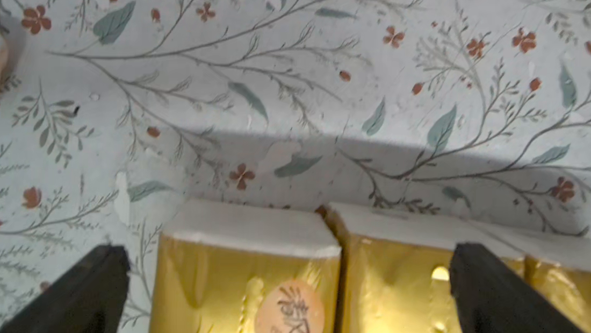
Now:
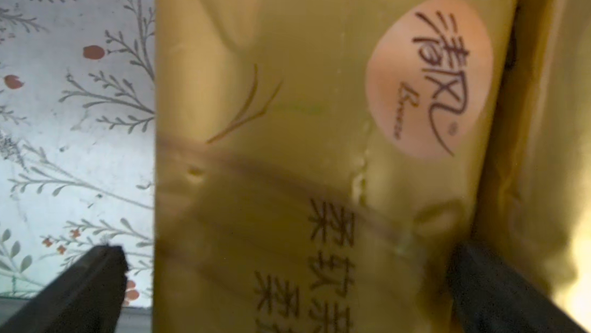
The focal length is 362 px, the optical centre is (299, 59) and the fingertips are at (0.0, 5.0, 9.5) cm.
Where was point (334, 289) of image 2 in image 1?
out of view
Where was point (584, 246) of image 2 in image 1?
out of view
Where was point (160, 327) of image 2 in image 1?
out of view
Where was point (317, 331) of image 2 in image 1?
out of view
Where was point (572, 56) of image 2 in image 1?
[356, 305]
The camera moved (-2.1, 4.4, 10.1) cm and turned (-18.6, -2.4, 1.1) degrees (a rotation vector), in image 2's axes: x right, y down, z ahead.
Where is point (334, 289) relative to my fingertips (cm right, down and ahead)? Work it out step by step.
Match in image 1: out of view, so can't triangulate
Estimated depth ~ 8.2 cm
Right of the camera ~ 0.8 cm
Down from the camera ~ 4.9 cm
Offset = (right, down, depth) - fingertips = (0.8, 4.9, 8.2) - (0.0, 5.0, 9.5) = (0.8, -0.1, -1.3) cm
Between the fingers? yes
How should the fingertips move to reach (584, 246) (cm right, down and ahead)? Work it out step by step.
Match in image 1: out of view, so can't triangulate
Estimated depth ~ 7.9 cm
Right of the camera ~ 6.3 cm
Down from the camera ~ 3.9 cm
Offset = (right, down, depth) - fingertips = (6.3, 3.9, 7.9) - (0.0, 5.0, 9.5) = (6.3, -1.1, -1.6) cm
Between the fingers? no
